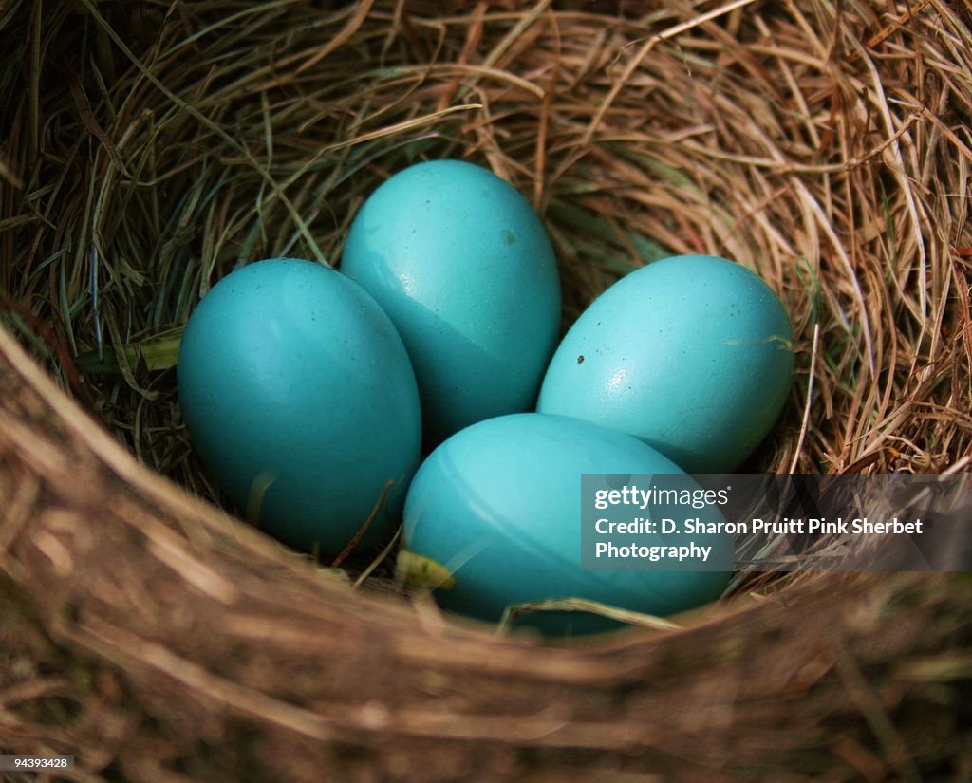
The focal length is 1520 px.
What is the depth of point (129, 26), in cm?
15.5
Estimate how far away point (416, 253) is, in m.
0.147
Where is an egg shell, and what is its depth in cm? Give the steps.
Pixel: (537, 524)
Edges: (412, 483), (724, 585)
Size in the image = √((724 − 412)² + (585 − 483)²) = 328 px
Actual size ≈ 2.8 cm
Distance = focal length × actual size ÷ size in the image = 1520 × 2.8 ÷ 328 = 13.0 cm
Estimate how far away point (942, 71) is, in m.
0.151
